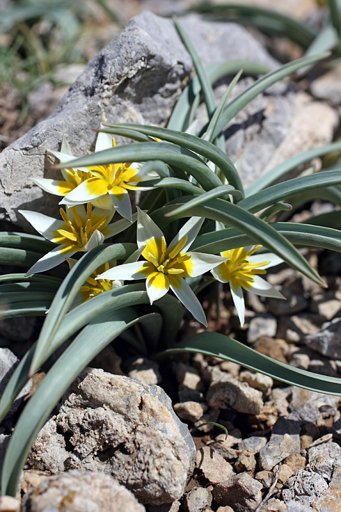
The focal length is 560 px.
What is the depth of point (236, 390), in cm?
31.7
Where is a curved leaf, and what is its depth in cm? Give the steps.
Location: (152, 153)
Edges: (53, 166), (217, 176)
Size in the image = sqrt((217 - 53)^2 + (176 - 166)^2) = 164 px
Physical size: about 7.6 cm
Depth = focal length * physical size / size in the image = 560 * 7.6 / 164 = 26.0 cm
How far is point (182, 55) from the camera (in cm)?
36.6
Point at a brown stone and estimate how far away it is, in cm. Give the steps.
Location: (213, 465)
Edges: (197, 451), (227, 478)
Size in the image = sqrt((227 - 197)^2 + (478 - 451)^2) = 40 px
Physical size: about 2.1 cm
Depth = focal length * physical size / size in the image = 560 * 2.1 / 40 = 29.4 cm
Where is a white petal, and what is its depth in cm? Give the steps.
Location: (50, 260)
Edges: (26, 273), (75, 251)
Size in the image = sqrt((75 - 26)^2 + (273 - 251)^2) = 54 px
Physical size: about 2.7 cm
Depth = focal length * physical size / size in the image = 560 * 2.7 / 54 = 28.0 cm
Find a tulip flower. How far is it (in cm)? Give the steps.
Location: (167, 263)
Edges: (137, 244), (206, 320)
Size in the image = sqrt((206 - 137)^2 + (320 - 244)^2) = 103 px
Physical size: about 5.0 cm
Depth = focal length * physical size / size in the image = 560 * 5.0 / 103 = 27.2 cm
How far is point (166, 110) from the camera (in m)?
0.374
